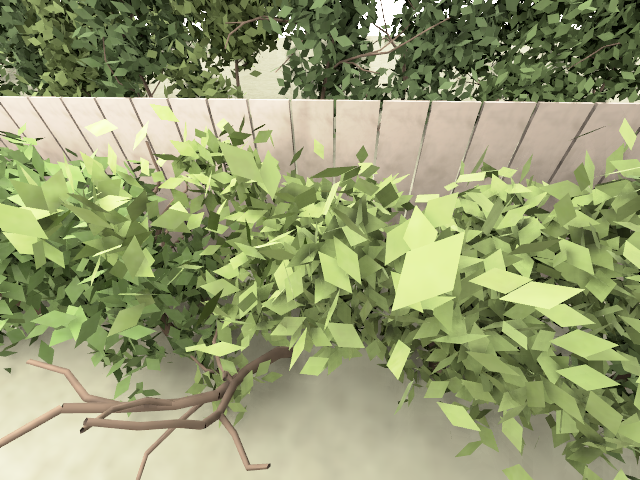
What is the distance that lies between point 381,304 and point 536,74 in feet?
19.917

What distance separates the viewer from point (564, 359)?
83.0 centimetres

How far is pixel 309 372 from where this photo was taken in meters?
1.018

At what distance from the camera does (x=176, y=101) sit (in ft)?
6.067

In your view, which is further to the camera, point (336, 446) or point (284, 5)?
point (284, 5)

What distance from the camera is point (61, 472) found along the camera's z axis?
158.1 centimetres

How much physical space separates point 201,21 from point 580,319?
6373 millimetres

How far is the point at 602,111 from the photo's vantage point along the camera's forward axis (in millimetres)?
1496

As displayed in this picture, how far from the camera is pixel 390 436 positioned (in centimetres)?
167.4

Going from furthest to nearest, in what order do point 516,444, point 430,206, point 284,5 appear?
1. point 284,5
2. point 516,444
3. point 430,206

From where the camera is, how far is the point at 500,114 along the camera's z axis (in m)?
1.585

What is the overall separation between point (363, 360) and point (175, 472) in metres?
1.385

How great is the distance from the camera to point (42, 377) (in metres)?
2.012

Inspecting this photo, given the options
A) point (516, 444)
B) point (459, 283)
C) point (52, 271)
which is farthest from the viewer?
point (52, 271)

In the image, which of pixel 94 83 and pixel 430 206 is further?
pixel 94 83

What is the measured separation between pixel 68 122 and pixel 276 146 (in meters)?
1.732

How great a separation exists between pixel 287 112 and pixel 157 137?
43.48 inches

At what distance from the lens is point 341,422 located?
68.46 inches

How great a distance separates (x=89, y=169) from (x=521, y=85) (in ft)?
22.415

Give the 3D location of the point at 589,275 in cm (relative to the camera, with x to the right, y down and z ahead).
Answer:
(95.8, 12.6, 92.2)

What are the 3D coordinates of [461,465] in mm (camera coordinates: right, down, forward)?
(850, 1355, 1558)

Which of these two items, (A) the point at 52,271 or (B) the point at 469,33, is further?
(B) the point at 469,33

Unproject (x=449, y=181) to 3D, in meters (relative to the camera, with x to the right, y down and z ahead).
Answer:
(0.953, -0.431, 1.909)
